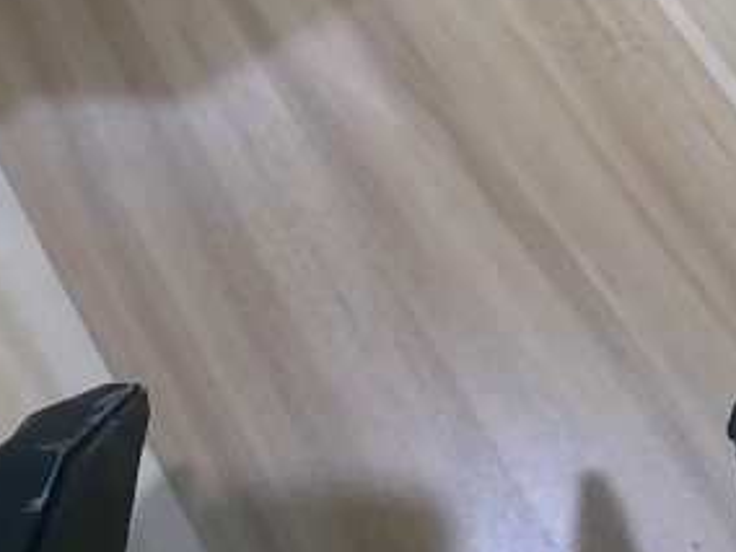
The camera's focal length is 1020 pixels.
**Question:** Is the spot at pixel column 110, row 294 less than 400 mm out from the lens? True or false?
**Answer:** True.

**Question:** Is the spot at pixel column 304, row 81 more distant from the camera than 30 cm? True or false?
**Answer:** False.

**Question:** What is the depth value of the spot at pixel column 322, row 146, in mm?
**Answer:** I'd estimate 210 mm.

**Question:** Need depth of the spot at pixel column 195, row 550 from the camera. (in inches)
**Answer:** About 7.3 in from the camera.

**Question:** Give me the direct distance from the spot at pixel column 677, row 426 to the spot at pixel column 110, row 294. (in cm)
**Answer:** It comes to 11.1 cm.

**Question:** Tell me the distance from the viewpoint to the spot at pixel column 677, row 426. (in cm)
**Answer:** 18.6 cm, roughly.

